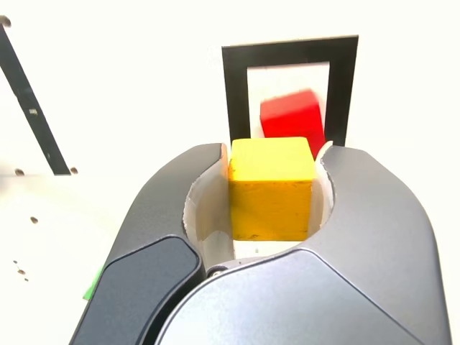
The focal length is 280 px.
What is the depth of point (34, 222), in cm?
33.4
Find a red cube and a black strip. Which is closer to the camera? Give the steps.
Red cube: pixel (290, 115), depth ≈ 19.1 cm
Black strip: pixel (45, 136), depth ≈ 26.9 cm
Depths: 19.1 < 26.9
Closer: red cube
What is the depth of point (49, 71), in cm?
23.5
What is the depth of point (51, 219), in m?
0.328
